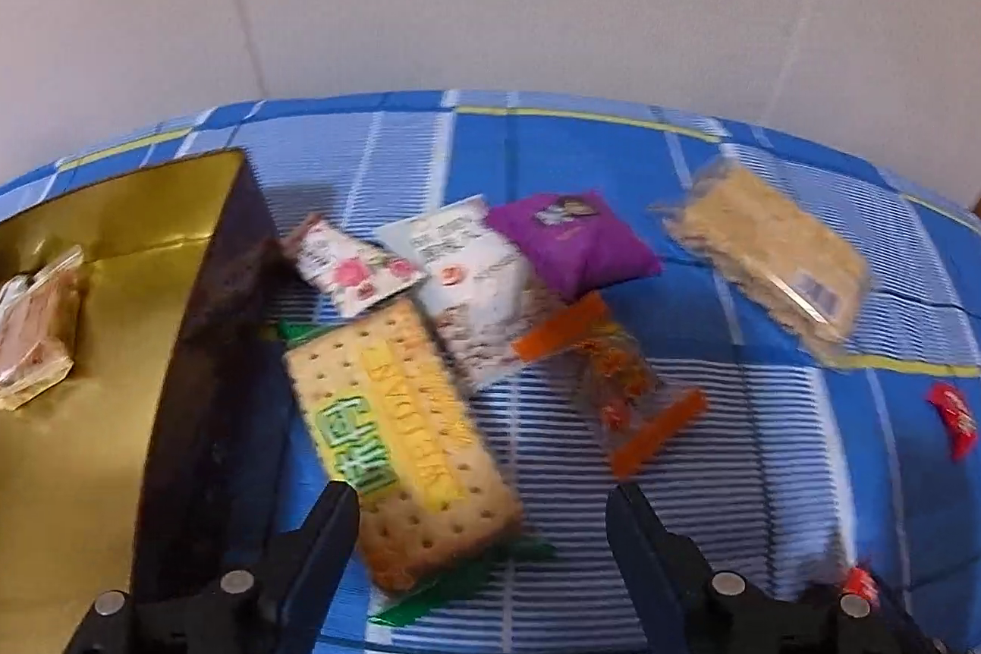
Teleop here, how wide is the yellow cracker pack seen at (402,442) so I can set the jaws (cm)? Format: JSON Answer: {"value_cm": 4.7}
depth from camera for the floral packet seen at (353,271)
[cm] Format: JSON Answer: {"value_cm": 16.5}
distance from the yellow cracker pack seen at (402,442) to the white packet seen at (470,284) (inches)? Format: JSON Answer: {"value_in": 2.7}
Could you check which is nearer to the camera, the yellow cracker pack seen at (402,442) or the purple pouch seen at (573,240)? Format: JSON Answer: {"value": "yellow cracker pack"}
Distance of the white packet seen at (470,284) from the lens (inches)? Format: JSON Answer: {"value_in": 6.8}
